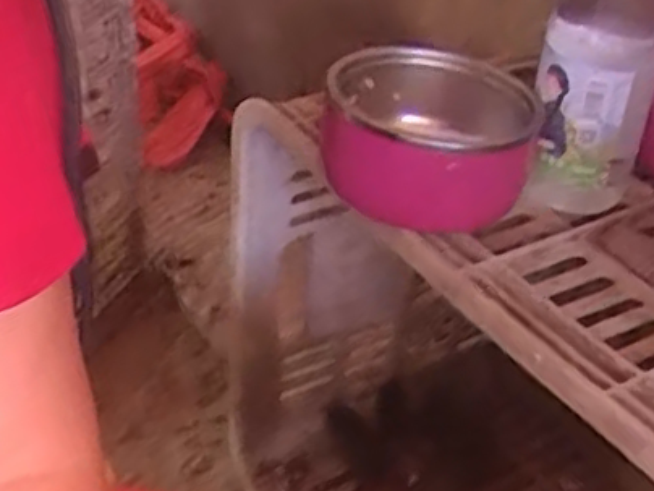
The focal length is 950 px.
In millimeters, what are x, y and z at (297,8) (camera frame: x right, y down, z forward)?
(-36, -289, 1160)

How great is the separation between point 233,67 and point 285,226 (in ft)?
2.401

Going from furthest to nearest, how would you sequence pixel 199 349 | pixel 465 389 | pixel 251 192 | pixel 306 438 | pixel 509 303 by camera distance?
pixel 199 349
pixel 465 389
pixel 306 438
pixel 251 192
pixel 509 303

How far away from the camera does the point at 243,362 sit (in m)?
0.783

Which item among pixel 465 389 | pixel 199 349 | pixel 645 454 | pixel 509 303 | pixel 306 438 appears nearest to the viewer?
pixel 645 454

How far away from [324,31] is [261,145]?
53.6 cm

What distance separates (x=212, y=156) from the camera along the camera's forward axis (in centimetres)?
128.7

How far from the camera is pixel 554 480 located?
0.827m

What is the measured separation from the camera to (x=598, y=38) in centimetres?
47.3

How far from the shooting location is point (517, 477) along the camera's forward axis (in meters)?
0.864

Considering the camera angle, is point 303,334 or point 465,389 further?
point 465,389

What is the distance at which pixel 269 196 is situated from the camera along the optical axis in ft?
2.167

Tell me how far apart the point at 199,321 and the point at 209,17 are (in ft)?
1.660

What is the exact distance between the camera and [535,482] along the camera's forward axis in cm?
84.4

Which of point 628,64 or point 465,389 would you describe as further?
point 465,389

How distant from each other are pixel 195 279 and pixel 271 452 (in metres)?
0.337

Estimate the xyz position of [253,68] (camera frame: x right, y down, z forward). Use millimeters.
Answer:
(-102, -245, 1317)

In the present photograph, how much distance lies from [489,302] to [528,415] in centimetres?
48.6

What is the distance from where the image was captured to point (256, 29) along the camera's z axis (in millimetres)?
1266

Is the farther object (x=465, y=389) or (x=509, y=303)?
(x=465, y=389)

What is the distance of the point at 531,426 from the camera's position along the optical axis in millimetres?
877

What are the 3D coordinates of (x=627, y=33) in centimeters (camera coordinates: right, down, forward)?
(15.0, -10.6, 46.9)

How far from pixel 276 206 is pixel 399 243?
212 mm
